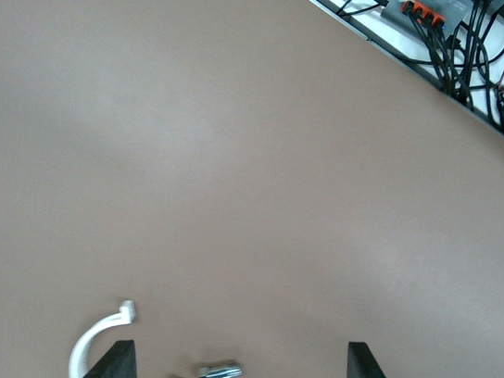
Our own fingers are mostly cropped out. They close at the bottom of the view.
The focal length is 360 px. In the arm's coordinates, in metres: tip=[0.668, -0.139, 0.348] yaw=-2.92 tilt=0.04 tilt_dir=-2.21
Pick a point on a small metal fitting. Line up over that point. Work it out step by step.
Small metal fitting: pixel (220, 374)
Going straight down, the gripper lands at: (249, 255)
Offset right in the picture ≈ -0.044 m
Offset up in the picture ≈ -0.169 m
Picture right, in the arm's axes = (cos(yaw), sin(yaw)) = (cos(-2.92), sin(-2.92)) = (-0.976, -0.220)
Picture up, in the arm's axes = (-sin(yaw), cos(yaw)) = (0.220, -0.976)
Move = offset right × picture right + offset up × picture up = -0.044 × (-0.976, -0.220) + (-0.169) × (0.220, -0.976) = (0.006, 0.175) m
Target = tip + move = (0.668, -0.139) + (0.006, 0.175) = (0.674, 0.036) m
Length of the move = √(0.006² + 0.175²) = 0.175 m
Lined up before the move (within 0.02 m)? 0.175 ≥ 0.02, so no
